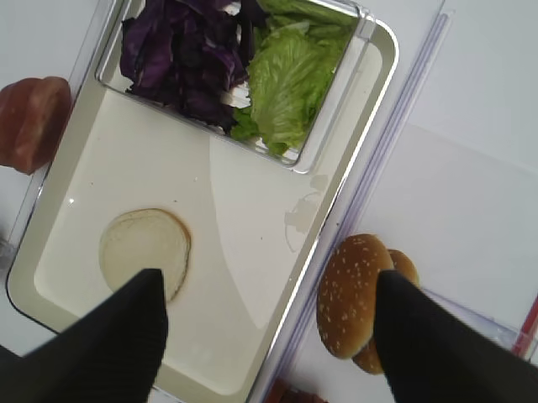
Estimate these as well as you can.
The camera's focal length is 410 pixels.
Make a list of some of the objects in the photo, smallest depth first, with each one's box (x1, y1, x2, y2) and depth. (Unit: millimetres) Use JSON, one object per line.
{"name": "sesame burger bun", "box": [317, 234, 393, 359], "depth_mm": 277}
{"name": "green lettuce", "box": [248, 23, 347, 154], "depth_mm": 321}
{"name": "purple cabbage", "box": [120, 0, 266, 133], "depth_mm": 347}
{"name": "clear plastic tray", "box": [251, 2, 538, 403], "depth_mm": 348}
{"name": "reddish brown meat", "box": [0, 77, 71, 174], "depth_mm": 349}
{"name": "green lettuce", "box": [230, 107, 260, 141], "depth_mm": 357}
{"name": "clear plastic tray", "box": [96, 0, 367, 174], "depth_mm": 369}
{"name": "clear plastic container", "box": [251, 2, 536, 403], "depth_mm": 371}
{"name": "beige plastic tray", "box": [8, 18, 398, 403], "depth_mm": 376}
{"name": "round pale cheese slice", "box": [99, 209, 191, 301], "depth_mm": 381}
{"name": "clear plastic container", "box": [6, 0, 118, 248], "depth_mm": 396}

